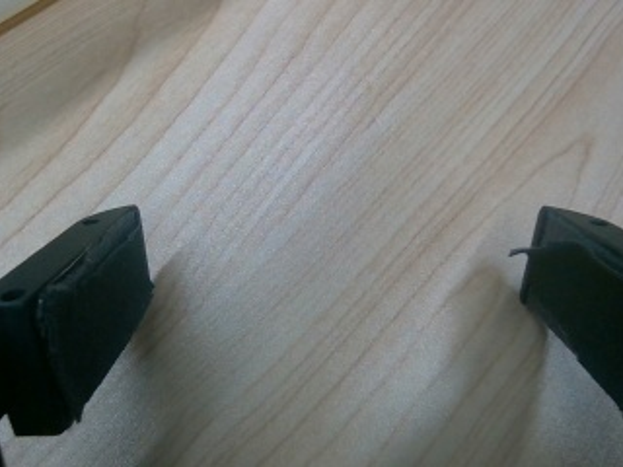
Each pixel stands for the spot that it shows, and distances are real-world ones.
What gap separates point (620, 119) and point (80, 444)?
0.521ft

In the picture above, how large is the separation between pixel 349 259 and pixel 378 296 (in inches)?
0.44

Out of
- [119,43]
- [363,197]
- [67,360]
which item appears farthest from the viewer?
[119,43]

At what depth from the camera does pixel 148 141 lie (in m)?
0.115

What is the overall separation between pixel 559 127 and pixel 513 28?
0.039m

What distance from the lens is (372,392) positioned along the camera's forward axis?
0.091 m

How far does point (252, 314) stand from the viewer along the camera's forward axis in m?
0.097

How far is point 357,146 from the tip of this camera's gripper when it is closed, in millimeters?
26

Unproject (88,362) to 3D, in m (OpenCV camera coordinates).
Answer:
(-0.035, 0.021, 0.066)

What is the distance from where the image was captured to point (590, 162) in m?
0.115

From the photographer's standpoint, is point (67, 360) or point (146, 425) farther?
point (146, 425)

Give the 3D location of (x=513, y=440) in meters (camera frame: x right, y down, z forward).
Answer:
(0.042, 0.043, 0.087)

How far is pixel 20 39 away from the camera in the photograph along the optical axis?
130 mm

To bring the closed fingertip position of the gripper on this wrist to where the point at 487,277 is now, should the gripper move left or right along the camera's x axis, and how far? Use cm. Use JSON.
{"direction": "right", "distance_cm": 3.4}

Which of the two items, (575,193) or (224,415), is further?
(575,193)

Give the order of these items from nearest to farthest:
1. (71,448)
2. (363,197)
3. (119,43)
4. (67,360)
(67,360)
(71,448)
(363,197)
(119,43)

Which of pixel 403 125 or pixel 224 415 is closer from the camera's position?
pixel 224 415

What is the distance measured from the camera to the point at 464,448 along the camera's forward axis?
86 mm

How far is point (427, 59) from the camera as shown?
129 millimetres

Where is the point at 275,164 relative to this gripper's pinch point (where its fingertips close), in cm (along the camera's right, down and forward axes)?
(-1.7, -2.0, 0.1)

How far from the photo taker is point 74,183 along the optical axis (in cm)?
10.9

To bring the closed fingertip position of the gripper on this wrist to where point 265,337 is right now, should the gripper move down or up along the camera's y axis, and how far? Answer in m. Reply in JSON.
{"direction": "down", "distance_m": 0.021}

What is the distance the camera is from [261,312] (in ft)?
0.319

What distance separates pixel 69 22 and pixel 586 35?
0.540 feet

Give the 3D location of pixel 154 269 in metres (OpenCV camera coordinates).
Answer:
(-0.038, 0.009, 0.101)

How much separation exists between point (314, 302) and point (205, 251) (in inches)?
1.15

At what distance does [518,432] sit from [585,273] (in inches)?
1.47
